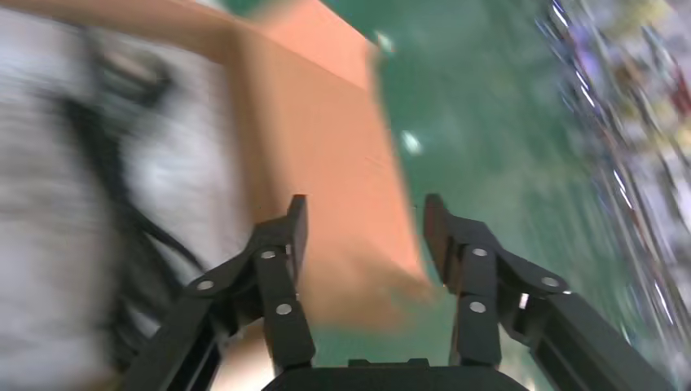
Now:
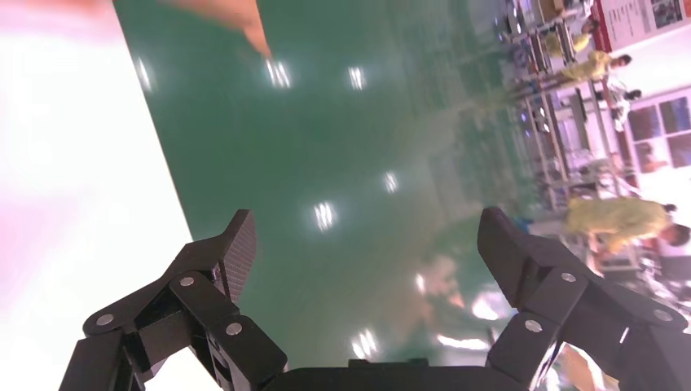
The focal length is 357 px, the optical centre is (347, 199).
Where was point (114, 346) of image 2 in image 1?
on the gripper
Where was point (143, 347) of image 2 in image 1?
on the gripper
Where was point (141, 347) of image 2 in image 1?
on the gripper
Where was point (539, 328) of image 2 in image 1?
on the gripper
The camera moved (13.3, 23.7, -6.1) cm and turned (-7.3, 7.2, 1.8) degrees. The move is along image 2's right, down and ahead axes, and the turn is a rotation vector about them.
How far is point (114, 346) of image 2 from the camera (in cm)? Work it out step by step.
Same point in image 1: it moves with the camera, so can't triangulate
Depth ≈ 7.9 cm
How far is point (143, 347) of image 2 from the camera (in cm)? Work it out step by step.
Same point in image 1: it moves with the camera, so can't triangulate
Depth ≈ 9.1 cm
